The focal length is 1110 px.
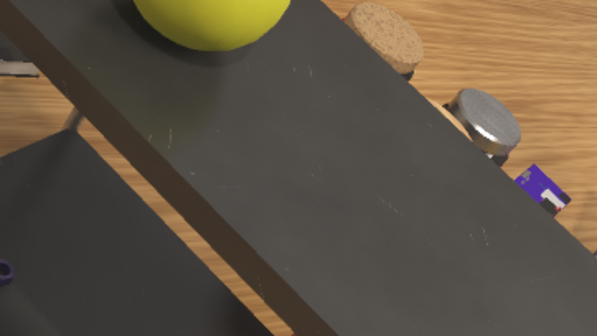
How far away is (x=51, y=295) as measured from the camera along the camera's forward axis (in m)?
0.612

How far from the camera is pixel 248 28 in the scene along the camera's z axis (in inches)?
18.50

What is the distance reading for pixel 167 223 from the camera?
72.5 cm

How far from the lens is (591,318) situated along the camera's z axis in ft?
1.710

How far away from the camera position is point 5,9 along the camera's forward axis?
0.455 m

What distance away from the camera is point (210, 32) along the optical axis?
46.5 cm

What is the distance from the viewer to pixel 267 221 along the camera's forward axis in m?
0.444

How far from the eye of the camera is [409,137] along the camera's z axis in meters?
0.546
